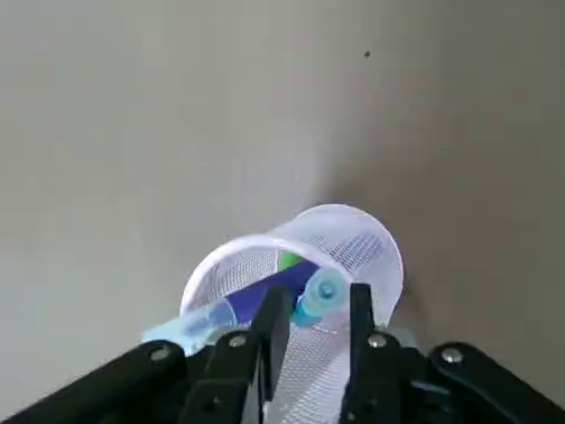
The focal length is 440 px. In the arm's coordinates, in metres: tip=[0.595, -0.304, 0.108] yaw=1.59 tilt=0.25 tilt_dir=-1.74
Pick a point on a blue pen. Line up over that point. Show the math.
Blue pen: at (315, 293)
Where the gripper would land: (332, 290)
Offset right in the picture ~ -0.007 m
Offset up in the picture ~ -0.002 m
Picture right, in the arm's axes = (cos(yaw), sin(yaw)) = (cos(1.59), sin(1.59)) = (-0.019, 1.000)
Picture up, in the arm's axes = (-sin(yaw), cos(yaw)) = (-1.000, -0.019)
Move = offset right * picture right + offset up * picture up = -0.007 * (-0.019, 1.000) + (-0.002) * (-1.000, -0.019) = (0.002, -0.007) m
New position = tip + move = (0.595, -0.304) + (0.002, -0.007) = (0.597, -0.311) m
Distance to move = sqrt(0.002**2 + (-0.007)**2) = 0.007 m
Lined up to begin with (within 0.02 m)? 0.007 < 0.02, so yes
